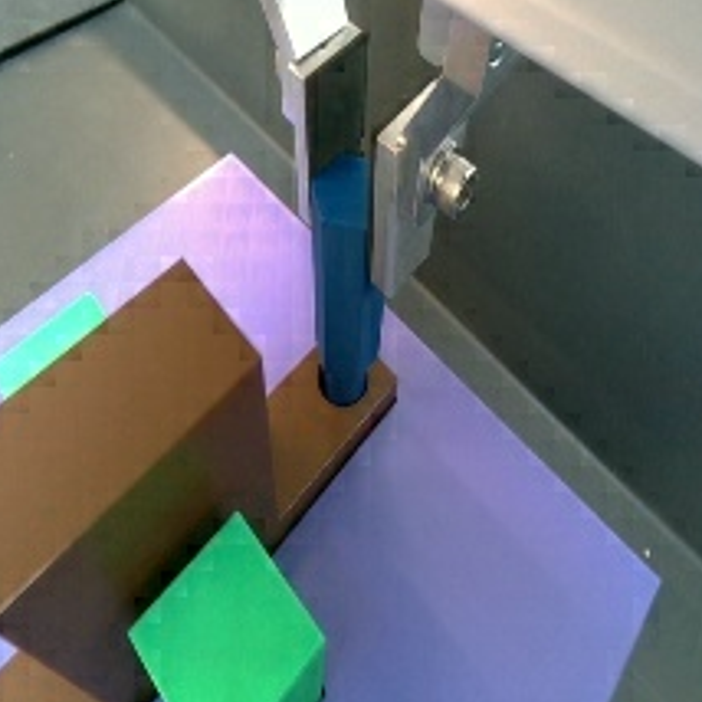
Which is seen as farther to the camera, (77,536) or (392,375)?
(392,375)

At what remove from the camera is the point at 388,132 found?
4.58 inches

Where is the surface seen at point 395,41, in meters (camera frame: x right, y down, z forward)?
(0.023, -0.119, 0.259)

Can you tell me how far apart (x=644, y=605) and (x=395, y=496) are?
8.5 centimetres

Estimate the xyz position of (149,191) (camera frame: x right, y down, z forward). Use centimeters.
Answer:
(-12.8, -7.6, 31.8)

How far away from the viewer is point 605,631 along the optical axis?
167 mm

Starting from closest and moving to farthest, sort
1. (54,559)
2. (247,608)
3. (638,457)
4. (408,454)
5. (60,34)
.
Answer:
(54,559), (247,608), (408,454), (638,457), (60,34)

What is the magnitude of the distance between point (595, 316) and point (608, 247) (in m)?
0.03

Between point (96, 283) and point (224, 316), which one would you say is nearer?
point (224, 316)

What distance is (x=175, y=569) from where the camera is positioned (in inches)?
4.89

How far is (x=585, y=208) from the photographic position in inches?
8.96

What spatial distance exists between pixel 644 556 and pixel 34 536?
0.24 metres

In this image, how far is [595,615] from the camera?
17.0 centimetres

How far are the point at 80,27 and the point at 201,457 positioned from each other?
1.300ft

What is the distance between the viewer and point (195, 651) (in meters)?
0.11

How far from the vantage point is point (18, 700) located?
0.455ft

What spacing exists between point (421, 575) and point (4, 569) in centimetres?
12.2

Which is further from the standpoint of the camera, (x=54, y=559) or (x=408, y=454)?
(x=408, y=454)

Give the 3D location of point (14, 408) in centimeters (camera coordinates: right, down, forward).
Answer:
(-6.8, 0.9, 10.0)

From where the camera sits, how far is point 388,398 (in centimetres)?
19.3

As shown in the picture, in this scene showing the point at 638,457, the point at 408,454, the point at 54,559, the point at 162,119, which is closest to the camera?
the point at 54,559

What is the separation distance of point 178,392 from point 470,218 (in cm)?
19.7

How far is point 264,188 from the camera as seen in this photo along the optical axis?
0.25 metres
